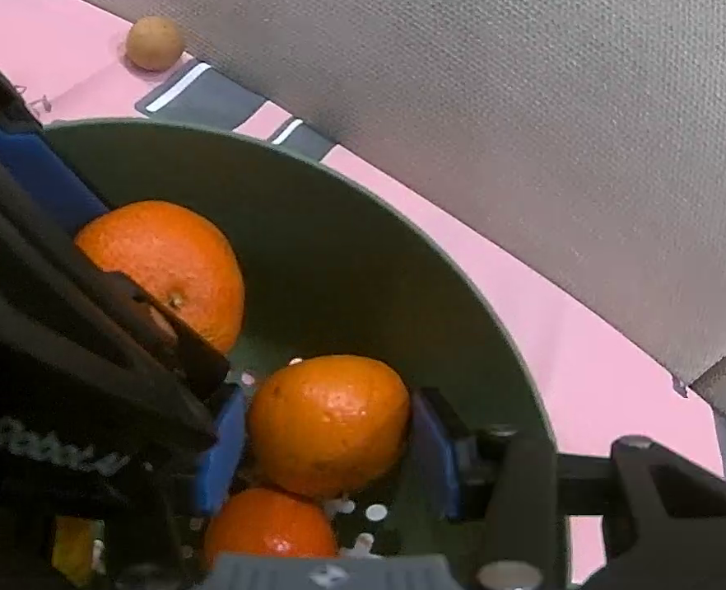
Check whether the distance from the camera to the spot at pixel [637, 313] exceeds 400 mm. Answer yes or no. no
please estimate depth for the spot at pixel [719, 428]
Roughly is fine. 260 mm
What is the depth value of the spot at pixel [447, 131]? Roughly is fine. 233 mm
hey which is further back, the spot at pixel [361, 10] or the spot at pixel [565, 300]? the spot at pixel [565, 300]
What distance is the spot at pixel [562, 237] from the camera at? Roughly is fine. 243 mm
